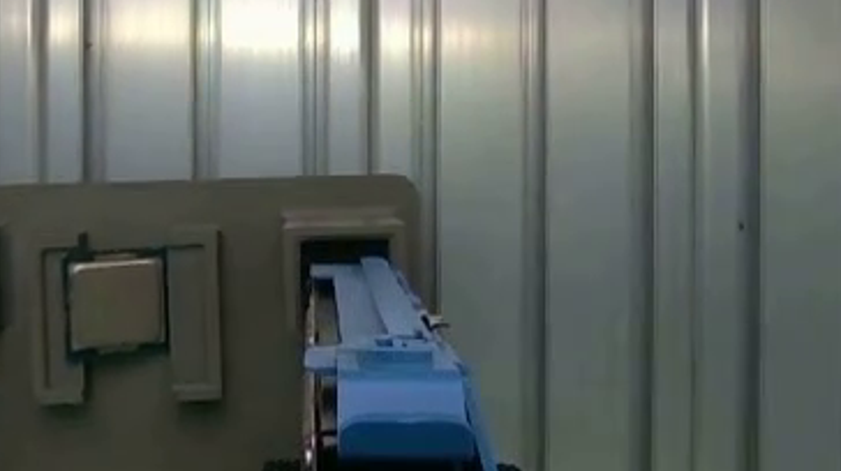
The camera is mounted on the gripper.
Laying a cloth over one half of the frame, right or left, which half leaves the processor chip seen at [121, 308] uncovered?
Right
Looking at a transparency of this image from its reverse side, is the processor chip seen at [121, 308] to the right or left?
Right
